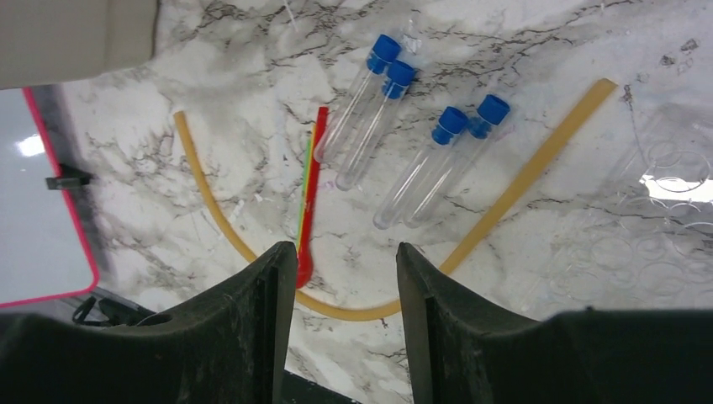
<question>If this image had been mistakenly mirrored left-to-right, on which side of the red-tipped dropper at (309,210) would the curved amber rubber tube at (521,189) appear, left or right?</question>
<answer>left</answer>
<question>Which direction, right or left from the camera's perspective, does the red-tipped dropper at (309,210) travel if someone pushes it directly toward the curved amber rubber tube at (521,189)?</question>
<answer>right</answer>
